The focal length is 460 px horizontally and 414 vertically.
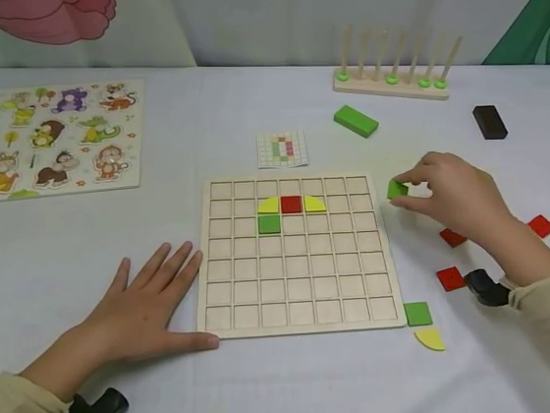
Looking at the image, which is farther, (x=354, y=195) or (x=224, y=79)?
(x=224, y=79)

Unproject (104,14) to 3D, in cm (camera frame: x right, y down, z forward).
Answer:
(-24.1, -29.8, 62.3)

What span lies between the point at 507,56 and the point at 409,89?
0.190 m

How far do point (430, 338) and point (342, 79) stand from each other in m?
0.430

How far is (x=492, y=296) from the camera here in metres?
0.455

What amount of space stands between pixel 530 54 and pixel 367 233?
46.9 cm

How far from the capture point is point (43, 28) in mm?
666

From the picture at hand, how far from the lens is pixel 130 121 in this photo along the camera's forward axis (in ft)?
2.193

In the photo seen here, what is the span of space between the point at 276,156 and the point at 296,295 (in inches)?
8.53

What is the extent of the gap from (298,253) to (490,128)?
36.0 cm

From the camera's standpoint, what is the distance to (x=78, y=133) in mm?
655

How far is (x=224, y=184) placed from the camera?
60.7 cm

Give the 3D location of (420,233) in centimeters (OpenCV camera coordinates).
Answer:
(18.1, 3.6, 56.9)

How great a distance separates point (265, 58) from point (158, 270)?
42.9 cm

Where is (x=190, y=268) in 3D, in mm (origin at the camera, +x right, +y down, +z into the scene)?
(-95, 75, 533)

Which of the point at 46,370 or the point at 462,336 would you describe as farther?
the point at 462,336

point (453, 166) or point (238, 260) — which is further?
point (238, 260)

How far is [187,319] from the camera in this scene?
510 millimetres

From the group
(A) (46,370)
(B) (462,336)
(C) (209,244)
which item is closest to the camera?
(A) (46,370)

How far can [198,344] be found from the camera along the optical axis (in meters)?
0.484

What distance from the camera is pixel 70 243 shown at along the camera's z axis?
1.853 feet

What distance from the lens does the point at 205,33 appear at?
2.232ft

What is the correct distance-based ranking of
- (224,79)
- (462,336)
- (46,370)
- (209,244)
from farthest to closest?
(224,79) → (209,244) → (462,336) → (46,370)
